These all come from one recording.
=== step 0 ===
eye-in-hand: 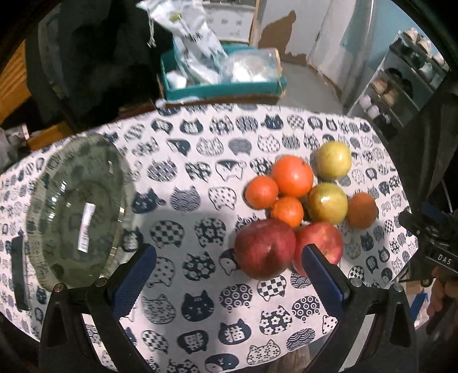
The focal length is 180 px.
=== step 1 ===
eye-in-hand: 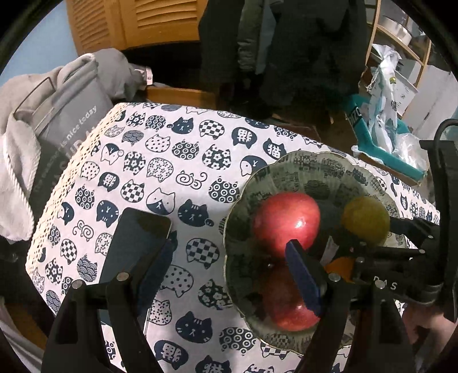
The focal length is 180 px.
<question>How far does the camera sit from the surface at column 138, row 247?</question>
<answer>The scene depth at the surface at column 138, row 247 is 18.7 centimetres.</answer>
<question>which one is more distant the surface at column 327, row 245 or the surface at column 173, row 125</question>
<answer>Between the surface at column 327, row 245 and the surface at column 173, row 125, the object deeper in the scene is the surface at column 173, row 125.</answer>
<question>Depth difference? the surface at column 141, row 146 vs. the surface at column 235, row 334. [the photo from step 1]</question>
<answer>The depth of the surface at column 141, row 146 minus the depth of the surface at column 235, row 334 comes out to 10.2 centimetres.</answer>
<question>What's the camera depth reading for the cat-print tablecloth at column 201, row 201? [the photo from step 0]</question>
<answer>The camera's distance to the cat-print tablecloth at column 201, row 201 comes out to 22.9 centimetres.</answer>
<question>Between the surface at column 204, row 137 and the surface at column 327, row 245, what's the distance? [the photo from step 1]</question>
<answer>In the real scene, the surface at column 204, row 137 and the surface at column 327, row 245 are separated by 23.6 centimetres, point to point.</answer>
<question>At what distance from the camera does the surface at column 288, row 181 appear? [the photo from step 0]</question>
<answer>Relative to the camera, the surface at column 288, row 181 sits at a depth of 22.4 centimetres.</answer>
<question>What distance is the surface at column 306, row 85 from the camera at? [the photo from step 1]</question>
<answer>In camera coordinates, the surface at column 306, row 85 has a depth of 42.0 centimetres.</answer>
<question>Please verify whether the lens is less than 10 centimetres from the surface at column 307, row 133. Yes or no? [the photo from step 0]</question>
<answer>no</answer>
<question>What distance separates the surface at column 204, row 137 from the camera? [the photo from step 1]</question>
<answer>The surface at column 204, row 137 lies at roughly 25.9 centimetres from the camera.</answer>
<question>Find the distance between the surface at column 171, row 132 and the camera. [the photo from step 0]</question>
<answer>The depth of the surface at column 171, row 132 is 26.2 centimetres.</answer>
